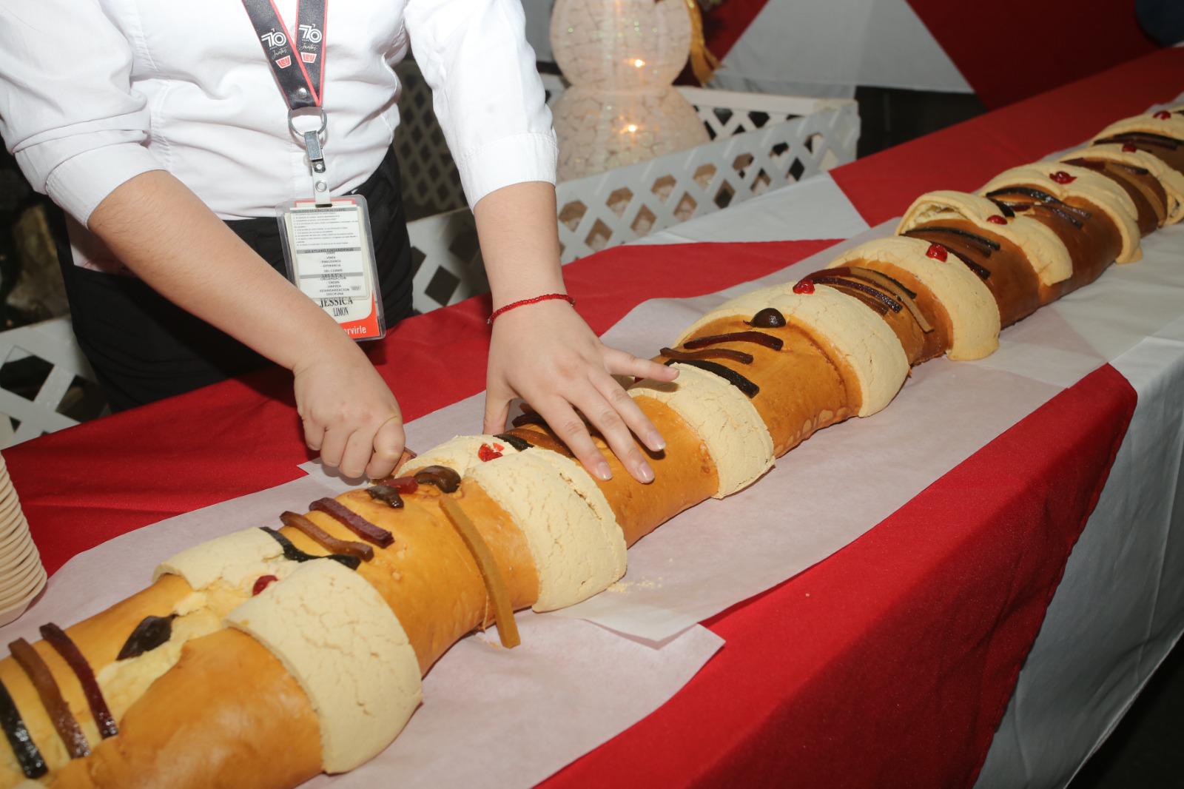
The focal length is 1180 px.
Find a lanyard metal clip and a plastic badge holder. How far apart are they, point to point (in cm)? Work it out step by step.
Lanyard metal clip: at (315, 159), depth: about 100.4 cm
Plastic badge holder: at (334, 260), depth: about 103.7 cm
Gap in the image plane: about 8.3 cm
Depth gap = 103.7 - 100.4 = 3.3 cm
Straight-line distance = sqrt(gap in the image plane^2 + depth gap^2) = sqrt(8.3^2 + 3.3^2) = 8.9 cm
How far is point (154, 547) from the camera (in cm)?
90.9
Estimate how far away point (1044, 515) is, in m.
0.93
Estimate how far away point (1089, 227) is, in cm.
126.2
